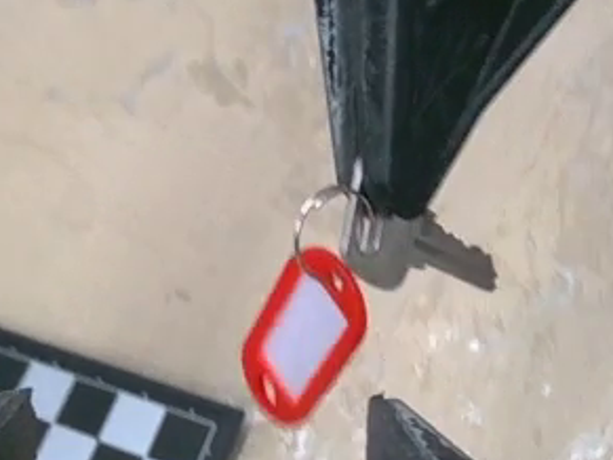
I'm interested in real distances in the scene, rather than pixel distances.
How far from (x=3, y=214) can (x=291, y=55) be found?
0.269m

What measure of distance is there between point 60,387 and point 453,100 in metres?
0.500

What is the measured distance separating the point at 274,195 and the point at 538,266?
199 mm

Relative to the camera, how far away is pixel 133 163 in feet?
2.373

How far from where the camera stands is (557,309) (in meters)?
0.623

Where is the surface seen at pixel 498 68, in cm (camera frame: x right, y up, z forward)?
(3.7, 3.1, 17.9)

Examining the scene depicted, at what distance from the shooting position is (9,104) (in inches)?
30.34

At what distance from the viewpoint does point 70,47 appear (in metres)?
0.795

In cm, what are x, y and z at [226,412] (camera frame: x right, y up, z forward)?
(-5.4, -12.0, 59.1)

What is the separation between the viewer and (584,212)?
2.150 feet

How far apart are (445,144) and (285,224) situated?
1.668 ft

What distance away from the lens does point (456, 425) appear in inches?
23.26

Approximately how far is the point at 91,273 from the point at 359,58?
546 mm

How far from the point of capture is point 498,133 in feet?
2.283

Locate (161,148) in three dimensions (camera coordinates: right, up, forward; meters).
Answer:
(-0.119, 0.065, 0.728)

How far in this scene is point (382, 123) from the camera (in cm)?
16.2

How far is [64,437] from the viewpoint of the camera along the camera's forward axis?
59.7cm
